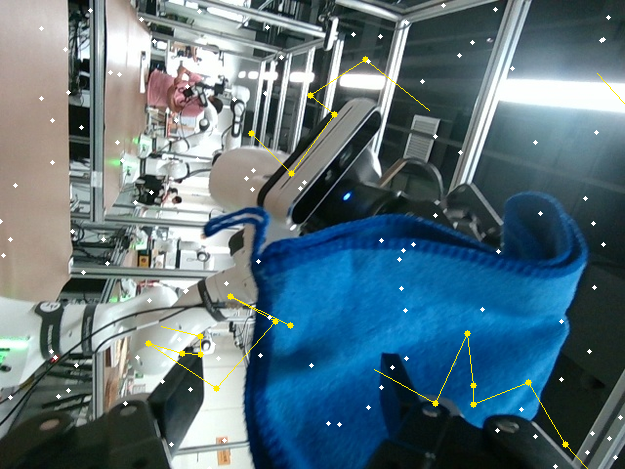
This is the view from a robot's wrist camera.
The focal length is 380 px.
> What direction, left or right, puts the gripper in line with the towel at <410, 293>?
Right
